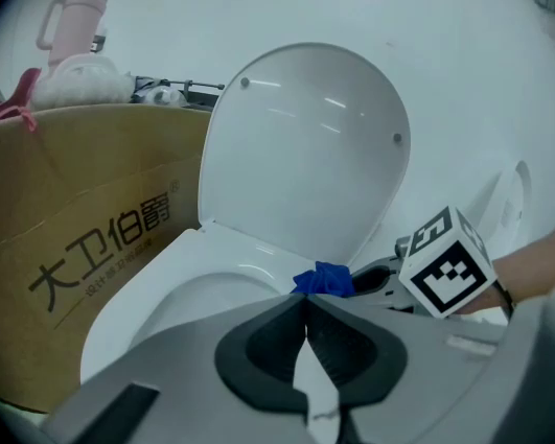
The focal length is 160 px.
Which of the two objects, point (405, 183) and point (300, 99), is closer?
point (300, 99)

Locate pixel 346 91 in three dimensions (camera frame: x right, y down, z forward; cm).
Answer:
(10.6, -21.5, 19.4)

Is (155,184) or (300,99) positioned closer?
(300,99)

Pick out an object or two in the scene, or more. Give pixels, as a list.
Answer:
- cardboard box (78, 263)

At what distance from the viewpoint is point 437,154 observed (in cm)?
34.7

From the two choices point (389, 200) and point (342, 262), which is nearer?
point (389, 200)

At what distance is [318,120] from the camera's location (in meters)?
0.226

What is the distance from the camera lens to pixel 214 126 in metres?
0.265

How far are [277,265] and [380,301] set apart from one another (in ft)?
0.681

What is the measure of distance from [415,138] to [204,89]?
75.4 cm

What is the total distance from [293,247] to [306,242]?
0.032 m

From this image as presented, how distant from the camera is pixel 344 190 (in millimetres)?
259

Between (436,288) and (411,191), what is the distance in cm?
51.2

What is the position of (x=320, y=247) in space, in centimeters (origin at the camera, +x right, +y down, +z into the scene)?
(8.9, 5.3, 31.8)

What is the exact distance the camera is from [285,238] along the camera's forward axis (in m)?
0.332

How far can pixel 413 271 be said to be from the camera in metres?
0.100

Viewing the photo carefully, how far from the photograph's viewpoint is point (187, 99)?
0.436 metres

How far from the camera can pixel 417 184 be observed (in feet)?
1.368
